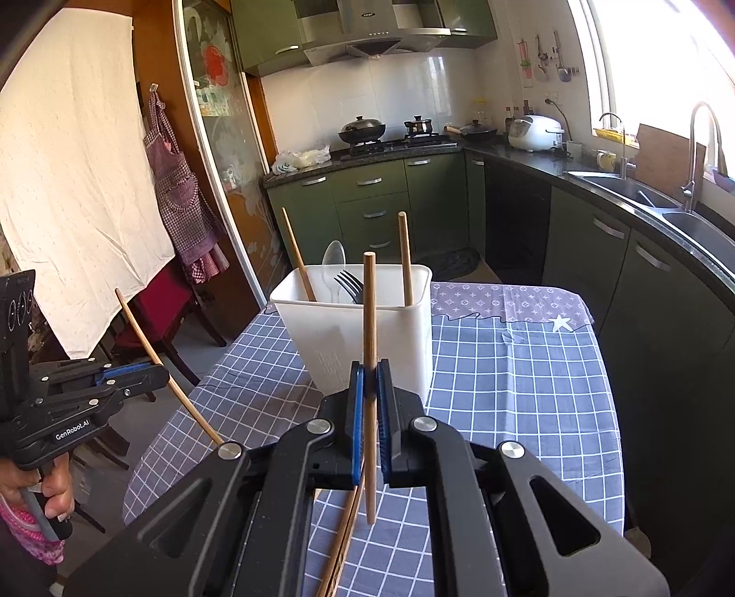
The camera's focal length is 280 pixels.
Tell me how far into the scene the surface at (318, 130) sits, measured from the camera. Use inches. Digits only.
73.8
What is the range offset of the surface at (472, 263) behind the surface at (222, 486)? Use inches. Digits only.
70.0
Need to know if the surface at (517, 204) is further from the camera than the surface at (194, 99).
Yes.
